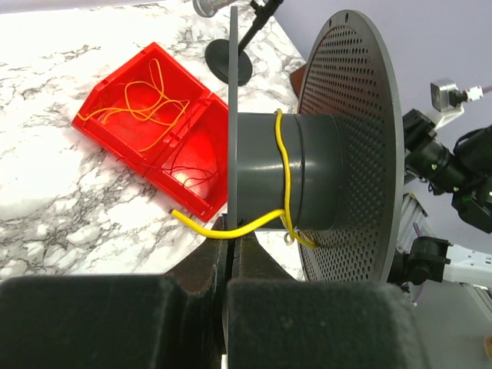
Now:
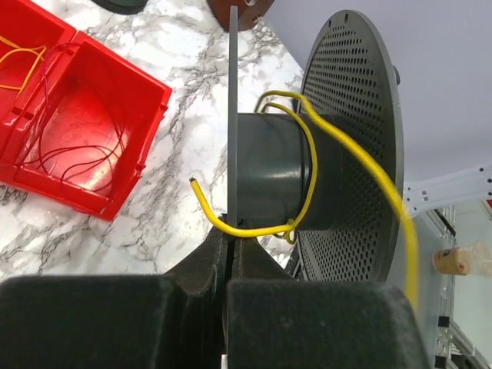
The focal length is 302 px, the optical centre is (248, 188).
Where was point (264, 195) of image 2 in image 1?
moved
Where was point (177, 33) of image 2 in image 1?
[267, 102]
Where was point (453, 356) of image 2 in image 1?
out of view
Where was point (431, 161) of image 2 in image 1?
[482, 238]
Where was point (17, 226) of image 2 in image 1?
[146, 212]
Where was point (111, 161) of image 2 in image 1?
[211, 181]
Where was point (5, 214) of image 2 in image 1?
[141, 203]
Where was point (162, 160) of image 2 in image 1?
hidden
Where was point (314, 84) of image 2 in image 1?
moved
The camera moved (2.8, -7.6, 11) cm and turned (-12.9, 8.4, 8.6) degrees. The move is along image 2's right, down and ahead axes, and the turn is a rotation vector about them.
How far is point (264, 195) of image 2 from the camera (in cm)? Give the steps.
Same point in image 1: it moved, so can't triangulate
Estimated depth ≈ 15.7 cm
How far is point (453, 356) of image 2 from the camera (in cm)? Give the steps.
Same point in image 1: out of view, so can't triangulate
Estimated depth ≈ 81.4 cm
